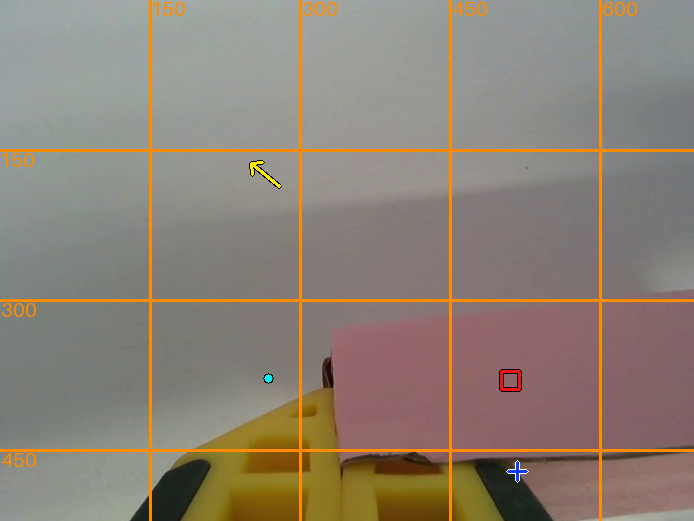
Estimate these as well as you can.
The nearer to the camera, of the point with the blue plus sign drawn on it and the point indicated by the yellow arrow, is the point with the blue plus sign drawn on it.
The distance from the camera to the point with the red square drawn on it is 7.3cm.
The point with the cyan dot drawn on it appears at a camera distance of 18.7cm.
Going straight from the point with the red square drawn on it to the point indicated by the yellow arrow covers 16.2cm.
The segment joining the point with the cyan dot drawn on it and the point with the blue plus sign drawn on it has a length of 13.5cm.
